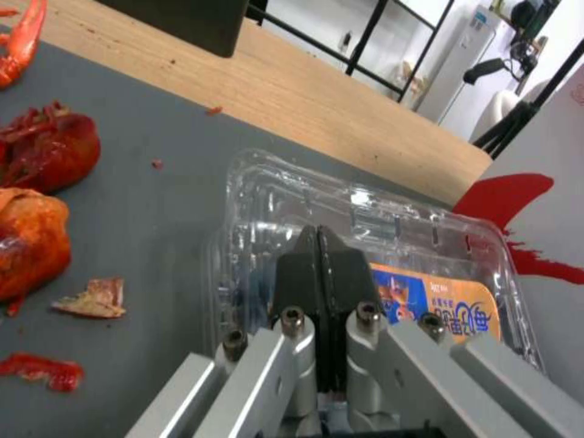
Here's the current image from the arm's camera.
lens-to-point at column 66, row 143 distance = 14 cm
closer: the point at column 51, row 296 or the point at column 429, row 196 = The point at column 51, row 296
distance the point at column 66, row 143 to the point at column 334, row 53 = 260 cm
